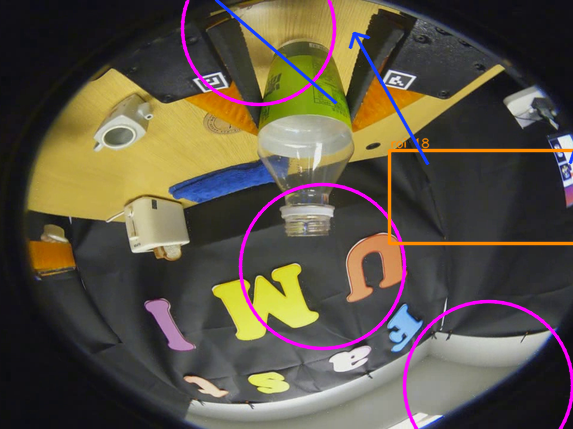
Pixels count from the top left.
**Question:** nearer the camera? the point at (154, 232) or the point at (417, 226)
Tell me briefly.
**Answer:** The nearer one is the point at (154, 232).

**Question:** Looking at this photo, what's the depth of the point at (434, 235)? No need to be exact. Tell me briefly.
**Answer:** It's about 66 cm away.

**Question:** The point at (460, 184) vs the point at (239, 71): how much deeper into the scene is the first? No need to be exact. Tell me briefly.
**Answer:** Estimated 46 cm.

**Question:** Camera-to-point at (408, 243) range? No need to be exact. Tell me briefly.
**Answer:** I'd estimate 67 cm.

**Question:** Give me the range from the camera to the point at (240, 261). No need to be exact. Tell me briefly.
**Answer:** Around 60 cm.

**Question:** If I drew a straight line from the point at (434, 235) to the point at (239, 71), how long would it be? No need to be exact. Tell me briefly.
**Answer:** Around 92 cm.

